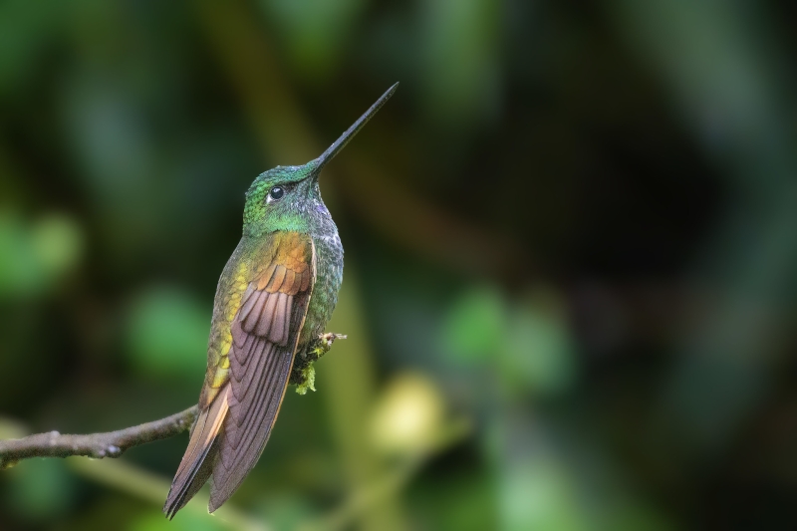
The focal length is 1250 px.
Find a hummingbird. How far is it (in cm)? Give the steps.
Pixel: (265, 322)
Edge pixels: (172, 516), (397, 83)
Size in pixels = √((397 - 172)² + (516 - 83)²) = 488 px
Physical size ≈ 13.2 cm
Depth = focal length · physical size / size in pixels = 1250 · 13.2 / 488 = 33.8 cm
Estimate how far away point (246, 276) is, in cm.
35.0
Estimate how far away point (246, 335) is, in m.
0.311
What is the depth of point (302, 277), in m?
0.359
